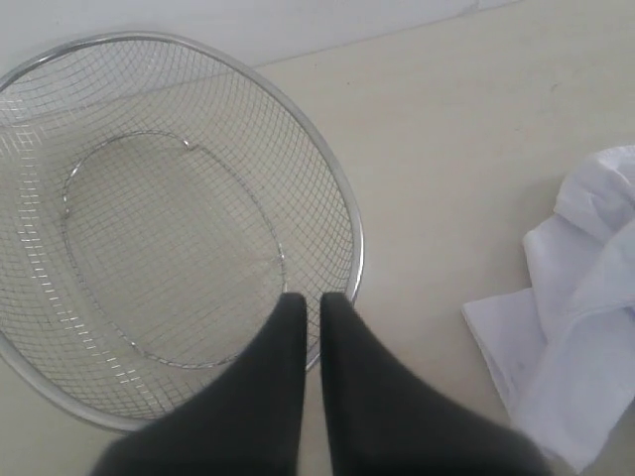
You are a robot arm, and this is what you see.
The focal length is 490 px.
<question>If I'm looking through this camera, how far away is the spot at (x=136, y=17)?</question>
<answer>38.3cm</answer>
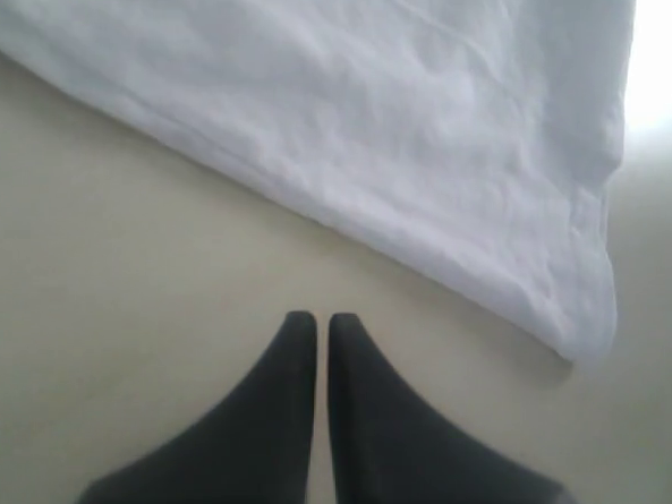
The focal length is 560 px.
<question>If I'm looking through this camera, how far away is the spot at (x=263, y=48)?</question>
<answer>15.8cm</answer>
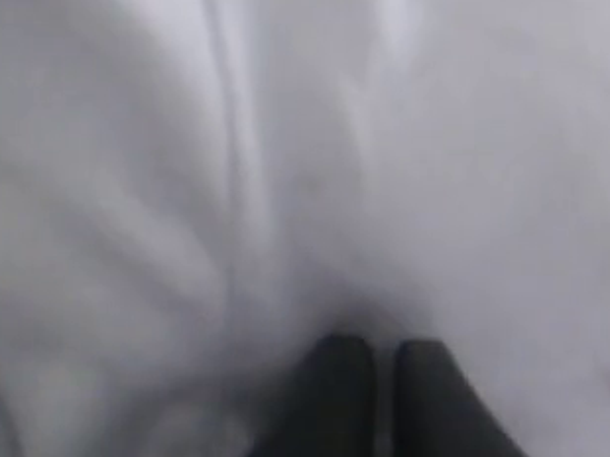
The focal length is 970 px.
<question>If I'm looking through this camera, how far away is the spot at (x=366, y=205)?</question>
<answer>13.5cm</answer>
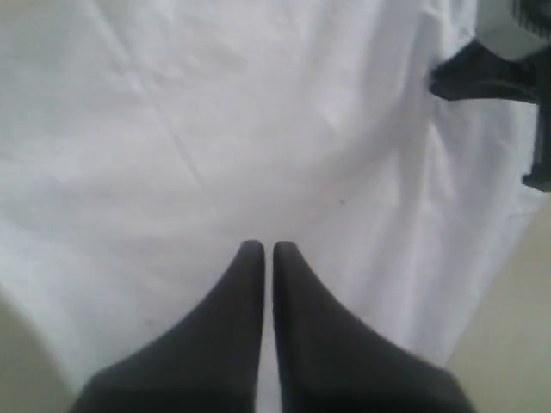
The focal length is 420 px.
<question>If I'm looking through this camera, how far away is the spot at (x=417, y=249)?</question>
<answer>29.4cm</answer>
